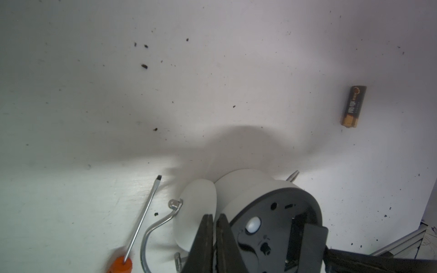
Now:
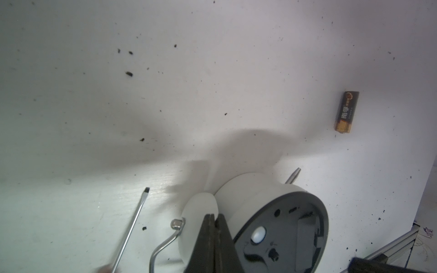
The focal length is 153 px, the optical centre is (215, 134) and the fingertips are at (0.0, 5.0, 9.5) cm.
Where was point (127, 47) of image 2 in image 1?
[143, 41]
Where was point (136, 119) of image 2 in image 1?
[150, 110]
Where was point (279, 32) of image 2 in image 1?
[287, 27]
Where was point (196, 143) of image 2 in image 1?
[206, 134]
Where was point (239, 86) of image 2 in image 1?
[247, 80]
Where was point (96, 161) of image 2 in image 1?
[113, 148]
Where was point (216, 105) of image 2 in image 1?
[224, 97]
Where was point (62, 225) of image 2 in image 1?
[83, 208]
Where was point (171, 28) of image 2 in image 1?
[183, 22]
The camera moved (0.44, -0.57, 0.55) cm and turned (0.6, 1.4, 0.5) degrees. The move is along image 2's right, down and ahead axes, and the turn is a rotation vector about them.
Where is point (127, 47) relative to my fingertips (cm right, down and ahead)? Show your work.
In image 1: (143, 41)
Lens distortion: small
Corrected for the turn = (143, 41) rotated by (-0.6, -1.4, -0.5) degrees = (138, 43)
Disparity in x = 138 - 127 = 11 px
Pixels from centre = 138 - 215 = -77 px
Depth = (focal length × move right - pixels from centre × move ahead) / disparity = (153 × 0.44 - (-77) × 0.55) / 11 = (67.32 - (-42.35)) / 11 = 109.67 / 11 = 10.0 cm
Right of the camera ≈ -5.8 cm
Down from the camera ≈ -5.3 cm
From the fingertips = (right, down, depth) - fingertips = (-5.8, -5.3, 10.0) - (0.0, 5.0, 9.5) = (-5.8, -10.3, 0.5) cm
Between the fingers? no
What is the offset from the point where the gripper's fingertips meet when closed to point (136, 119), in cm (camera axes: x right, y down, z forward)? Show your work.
In image 1: (150, 110)
Lens distortion: small
Corrected for the turn = (150, 110) rotated by (-0.6, -1.4, -0.5) degrees = (145, 112)
Disparity in x = 145 - 136 = 9 px, too small to triangulate
Estimated depth ≈ 11.2 cm
Right of the camera = (x - centre x) × depth / focal length = (136 - 215) × 11.2 / 153 = -5.8 cm
Down from the camera = (y - centre y) × depth / focal length = (119 - 134) × 11.2 / 153 = -1.1 cm
From the fingertips = (right, down, depth) - fingertips = (-5.8, -1.1, 11.2) - (0.0, 5.0, 9.5) = (-5.8, -6.1, 1.7) cm
Between the fingers? no
